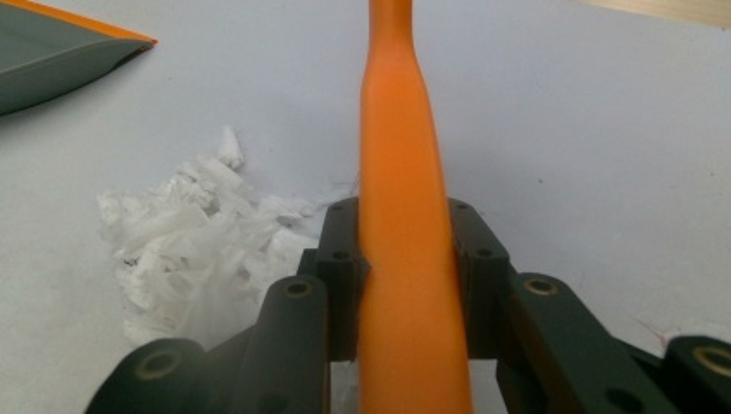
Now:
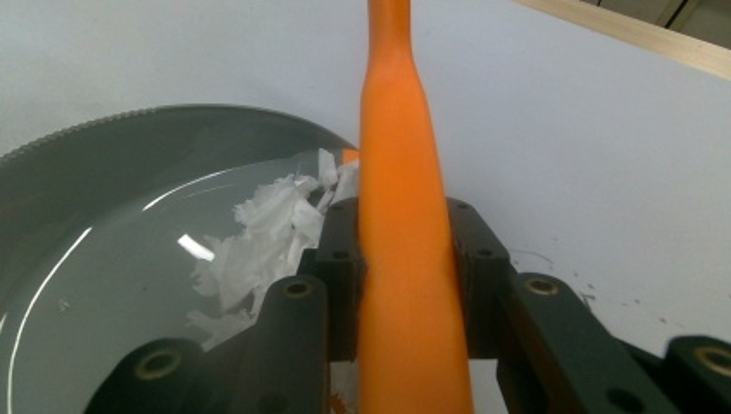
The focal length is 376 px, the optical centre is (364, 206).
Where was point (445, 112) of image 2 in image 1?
[297, 76]
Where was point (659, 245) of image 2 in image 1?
[485, 152]
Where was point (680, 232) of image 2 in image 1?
[504, 136]
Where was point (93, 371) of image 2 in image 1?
out of view
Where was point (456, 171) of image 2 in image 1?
[304, 126]
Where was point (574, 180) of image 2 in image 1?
hidden
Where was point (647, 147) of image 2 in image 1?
[482, 70]
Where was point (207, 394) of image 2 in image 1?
on the gripper
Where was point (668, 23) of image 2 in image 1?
out of view
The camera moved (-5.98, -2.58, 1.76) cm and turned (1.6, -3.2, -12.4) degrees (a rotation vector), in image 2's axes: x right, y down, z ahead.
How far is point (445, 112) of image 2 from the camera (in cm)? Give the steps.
In image 1: (297, 76)
Lens distortion: small
Without the rotation = (297, 76) rotated by (-1.6, 3.2, 12.4) degrees = (347, 79)
Disparity in x = 347 - 445 = -98 px
Pixels from centre = 347 - 364 = -17 px
Depth = (focal length × move right - pixels from centre × move ahead) / disparity = (376 × (-5.98) - (-17) × 1.76) / (-98) = (-2248.48 - (-29.92)) / (-98) = -2218.56 / (-98) = 22.6 cm
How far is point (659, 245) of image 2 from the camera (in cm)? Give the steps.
In image 1: (485, 152)
Lens distortion: small
Without the rotation = (485, 152) rotated by (-1.6, 3.2, 12.4) degrees = (516, 192)
Disparity in x = 516 - 659 = -143 px
Pixels from centre = 516 - 364 = 152 px
Depth = (focal length × move right - pixels from centre × move ahead) / disparity = (376 × (-5.98) - 152 × 1.76) / (-143) = (-2248.48 - 267.52) / (-143) = -2516 / (-143) = 17.6 cm
